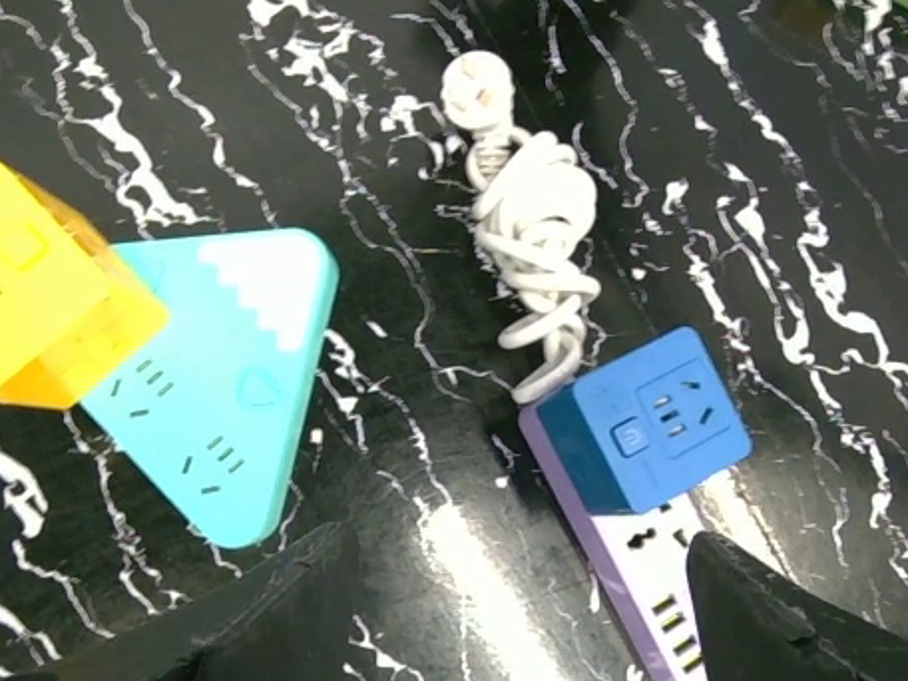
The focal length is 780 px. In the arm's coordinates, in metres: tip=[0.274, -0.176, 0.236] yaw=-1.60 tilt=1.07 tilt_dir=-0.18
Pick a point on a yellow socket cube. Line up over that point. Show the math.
Yellow socket cube: pixel (16, 297)
Spot straight below the gripper: (396, 574)
Gap right in the picture ≈ -0.138 m
Gap up in the picture ≈ 0.084 m
Picture right, in the arm's axes = (cos(yaw), sin(yaw)) = (cos(-1.60), sin(-1.60)) = (-0.029, -1.000)
Picture up, in the arm's axes = (-sin(yaw), cos(yaw)) = (1.000, -0.029)
Move = gap right * picture right + gap up * picture up = -0.138 * (-0.029, -1.000) + 0.084 * (1.000, -0.029) = (0.088, 0.136) m
Target = tip + move = (0.274, -0.176) + (0.088, 0.136) = (0.362, -0.040) m
Length of the move = sqrt(0.088^2 + 0.136^2) = 0.162 m
Lined up before the move (within 0.02 m)? 0.162 >= 0.02, so no
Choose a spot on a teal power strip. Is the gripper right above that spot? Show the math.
Teal power strip: pixel (206, 407)
Spot straight below the gripper: (396, 574)
Gap right in the picture ≈ -0.084 m
Gap up in the picture ≈ 0.065 m
Picture right, in the arm's axes = (cos(yaw), sin(yaw)) = (cos(-1.60), sin(-1.60)) = (-0.029, -1.000)
Picture up, in the arm's axes = (-sin(yaw), cos(yaw)) = (1.000, -0.029)
Move = gap right * picture right + gap up * picture up = -0.084 * (-0.029, -1.000) + 0.065 * (1.000, -0.029) = (0.067, 0.082) m
Target = tip + move = (0.274, -0.176) + (0.067, 0.082) = (0.341, -0.094) m
Length of the move = sqrt(0.067^2 + 0.082^2) = 0.106 m
Lined up (within 0.02 m)? 0.106 >= 0.02, so no
